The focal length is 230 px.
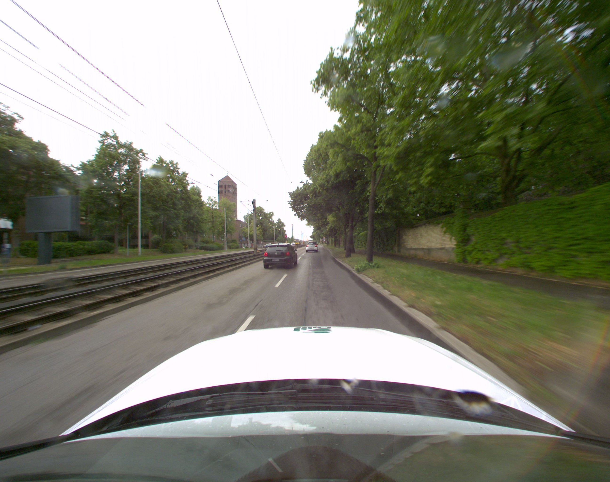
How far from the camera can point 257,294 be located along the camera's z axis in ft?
21.9

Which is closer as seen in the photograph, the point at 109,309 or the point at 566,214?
the point at 109,309

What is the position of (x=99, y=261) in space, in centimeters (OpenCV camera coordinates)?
(-1889, 197, 2060)

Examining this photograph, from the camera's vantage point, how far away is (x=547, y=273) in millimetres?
7391

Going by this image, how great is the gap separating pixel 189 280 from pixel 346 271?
7.08 metres

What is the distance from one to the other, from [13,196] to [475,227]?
33.9 meters

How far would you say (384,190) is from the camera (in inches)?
502

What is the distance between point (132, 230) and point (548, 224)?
1507 inches

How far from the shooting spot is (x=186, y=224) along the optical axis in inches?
1744

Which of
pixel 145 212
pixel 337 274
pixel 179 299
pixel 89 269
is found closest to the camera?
pixel 179 299

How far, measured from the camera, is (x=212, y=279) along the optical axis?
9.39 metres

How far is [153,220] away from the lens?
115 feet

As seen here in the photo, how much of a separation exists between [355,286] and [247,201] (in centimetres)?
2625

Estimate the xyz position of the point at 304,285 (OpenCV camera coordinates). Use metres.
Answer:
(-0.17, 1.57, 7.97)

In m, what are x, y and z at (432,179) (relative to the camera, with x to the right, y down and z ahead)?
(4.19, -2.00, 7.74)

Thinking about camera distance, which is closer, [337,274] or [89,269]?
[337,274]

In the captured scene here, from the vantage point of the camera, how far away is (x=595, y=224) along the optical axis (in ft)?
20.2

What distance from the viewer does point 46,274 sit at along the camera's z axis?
15318 millimetres

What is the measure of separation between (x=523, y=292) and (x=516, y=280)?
313 centimetres

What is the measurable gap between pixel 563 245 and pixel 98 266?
1121 inches

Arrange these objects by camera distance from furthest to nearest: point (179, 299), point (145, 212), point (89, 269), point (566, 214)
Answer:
point (145, 212) > point (89, 269) > point (566, 214) > point (179, 299)

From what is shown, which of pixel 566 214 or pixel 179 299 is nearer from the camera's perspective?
pixel 179 299

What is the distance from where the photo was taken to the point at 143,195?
29.5 m
